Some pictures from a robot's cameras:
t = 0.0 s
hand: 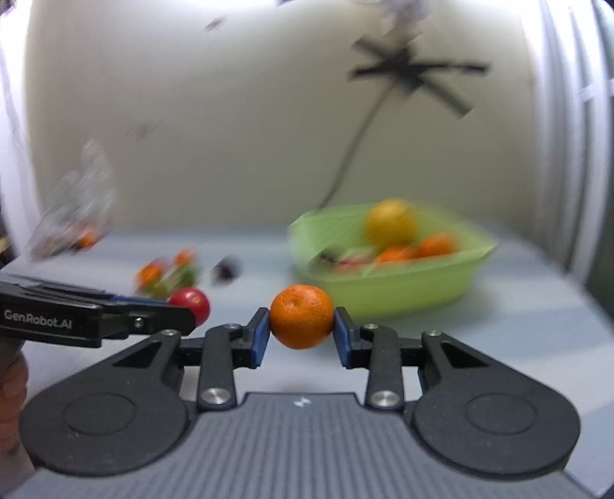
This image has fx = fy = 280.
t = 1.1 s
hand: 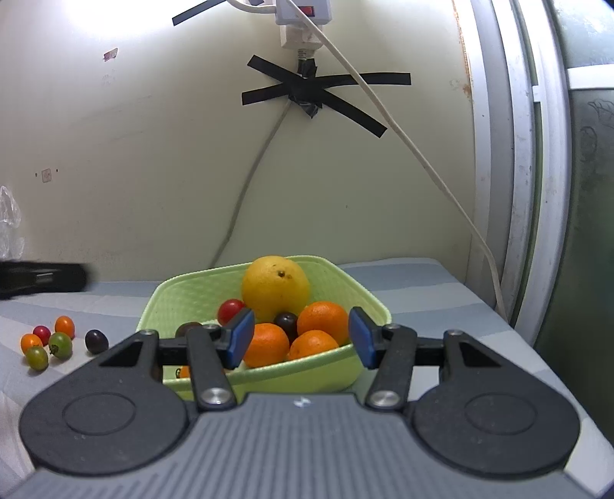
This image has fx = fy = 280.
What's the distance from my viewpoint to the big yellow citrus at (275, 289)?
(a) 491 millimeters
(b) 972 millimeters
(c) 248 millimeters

c

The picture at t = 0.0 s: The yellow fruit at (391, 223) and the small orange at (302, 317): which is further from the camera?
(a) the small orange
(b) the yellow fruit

b

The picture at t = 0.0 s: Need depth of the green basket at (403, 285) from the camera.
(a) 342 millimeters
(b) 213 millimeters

b

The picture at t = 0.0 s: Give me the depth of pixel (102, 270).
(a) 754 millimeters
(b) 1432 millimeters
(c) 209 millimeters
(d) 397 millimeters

d

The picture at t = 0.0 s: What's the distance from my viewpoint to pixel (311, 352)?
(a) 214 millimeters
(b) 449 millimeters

a

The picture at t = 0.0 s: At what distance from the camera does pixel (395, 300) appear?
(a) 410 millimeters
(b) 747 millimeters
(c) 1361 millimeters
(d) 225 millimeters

d

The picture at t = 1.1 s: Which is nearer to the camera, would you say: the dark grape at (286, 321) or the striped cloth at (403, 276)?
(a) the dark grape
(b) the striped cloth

a

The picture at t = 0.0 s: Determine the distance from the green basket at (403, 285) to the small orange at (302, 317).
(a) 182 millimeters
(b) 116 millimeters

b

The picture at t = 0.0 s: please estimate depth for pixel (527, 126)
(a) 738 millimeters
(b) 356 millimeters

b

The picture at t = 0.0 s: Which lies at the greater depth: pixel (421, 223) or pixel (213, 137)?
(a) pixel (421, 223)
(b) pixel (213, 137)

b

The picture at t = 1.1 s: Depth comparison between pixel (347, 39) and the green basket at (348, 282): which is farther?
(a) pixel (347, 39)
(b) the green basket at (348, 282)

a

